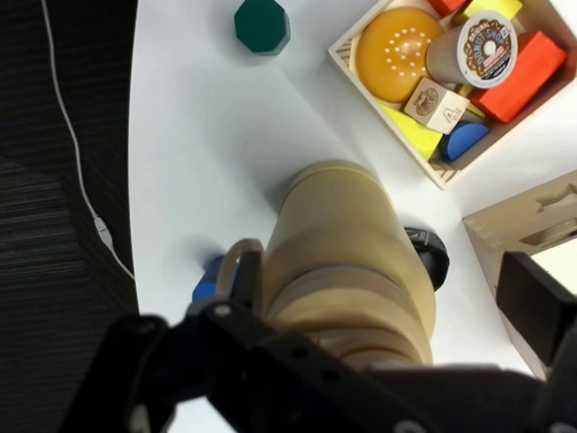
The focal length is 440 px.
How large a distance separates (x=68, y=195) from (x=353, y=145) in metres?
1.061

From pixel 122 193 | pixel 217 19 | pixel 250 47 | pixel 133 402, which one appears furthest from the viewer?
pixel 122 193

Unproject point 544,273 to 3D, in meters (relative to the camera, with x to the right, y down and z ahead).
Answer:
(0.079, 0.018, 0.136)

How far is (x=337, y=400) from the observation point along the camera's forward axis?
0.077 metres

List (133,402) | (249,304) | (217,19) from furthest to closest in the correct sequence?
(217,19)
(249,304)
(133,402)

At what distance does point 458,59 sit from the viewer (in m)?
0.290

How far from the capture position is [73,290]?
129.5 cm

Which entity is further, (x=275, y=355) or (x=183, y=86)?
(x=183, y=86)

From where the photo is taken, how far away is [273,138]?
37.9 centimetres

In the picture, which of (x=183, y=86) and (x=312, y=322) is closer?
(x=312, y=322)

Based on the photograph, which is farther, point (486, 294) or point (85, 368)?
point (85, 368)

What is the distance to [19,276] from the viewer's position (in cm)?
129.2

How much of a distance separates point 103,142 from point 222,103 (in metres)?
0.902

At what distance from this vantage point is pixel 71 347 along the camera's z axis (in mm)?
1352

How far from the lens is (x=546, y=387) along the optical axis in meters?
0.079

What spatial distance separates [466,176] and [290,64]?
17.5 cm

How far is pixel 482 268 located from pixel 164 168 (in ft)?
0.971

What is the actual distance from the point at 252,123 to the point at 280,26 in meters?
0.086

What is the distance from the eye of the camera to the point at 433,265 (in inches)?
14.01

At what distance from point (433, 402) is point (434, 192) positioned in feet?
1.037

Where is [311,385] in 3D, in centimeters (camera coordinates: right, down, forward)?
(0.4, 3.2, 8.2)

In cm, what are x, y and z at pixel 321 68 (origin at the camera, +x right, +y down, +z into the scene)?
(2.7, -12.0, 36.0)

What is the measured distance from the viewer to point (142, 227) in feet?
1.350
